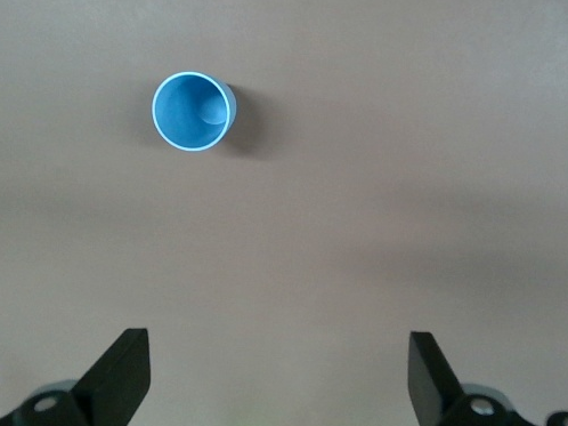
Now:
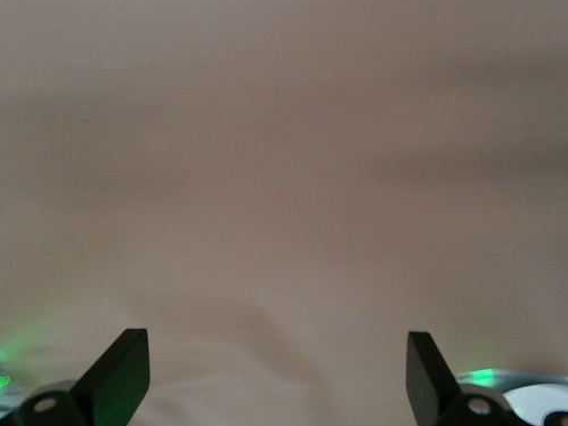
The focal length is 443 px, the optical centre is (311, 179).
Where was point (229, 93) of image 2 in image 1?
[41, 140]
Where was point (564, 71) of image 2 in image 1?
[325, 175]
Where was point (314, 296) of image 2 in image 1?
[94, 352]
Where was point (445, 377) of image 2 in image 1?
on the gripper
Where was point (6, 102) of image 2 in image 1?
out of view
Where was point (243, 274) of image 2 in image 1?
[24, 321]
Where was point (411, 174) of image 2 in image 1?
[196, 242]
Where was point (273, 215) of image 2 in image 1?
[64, 263]
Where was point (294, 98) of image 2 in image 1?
[101, 157]
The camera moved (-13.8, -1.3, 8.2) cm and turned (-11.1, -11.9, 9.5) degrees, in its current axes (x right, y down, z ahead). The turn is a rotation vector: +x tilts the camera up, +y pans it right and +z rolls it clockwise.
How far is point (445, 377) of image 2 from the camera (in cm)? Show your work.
In image 1: it moves with the camera, so can't triangulate
Depth by eye: about 11.8 cm
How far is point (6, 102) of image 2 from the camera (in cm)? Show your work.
In image 1: out of view, so can't triangulate
Depth by eye: about 56.0 cm
